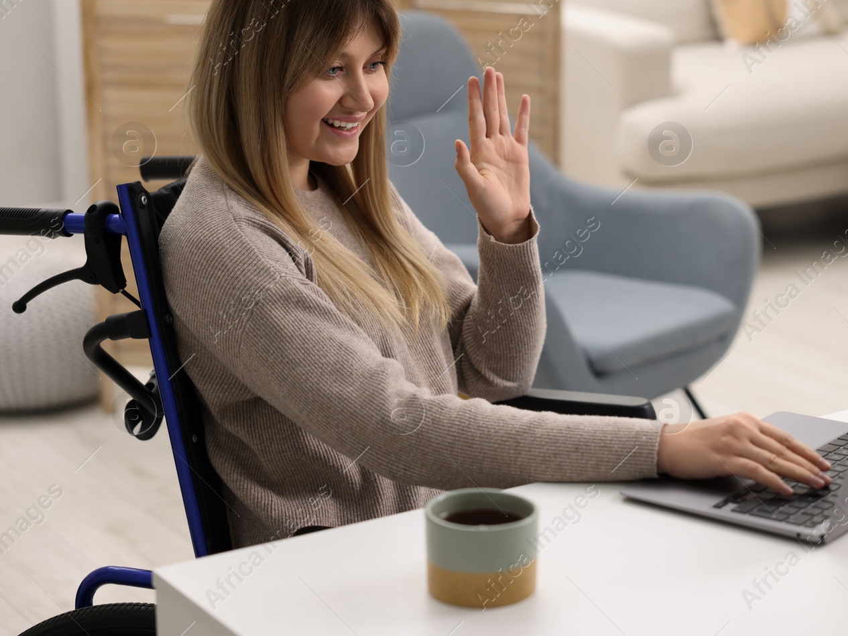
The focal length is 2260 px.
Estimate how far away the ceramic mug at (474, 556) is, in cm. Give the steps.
Edge pixels: (481, 488), (481, 608)
Physical size: about 9.8 cm
Size in the image = 608 - 488 = 120 px
Distance from the camera = focal length * physical size / size in the image = 2260 * 9.8 / 120 = 184.6 cm
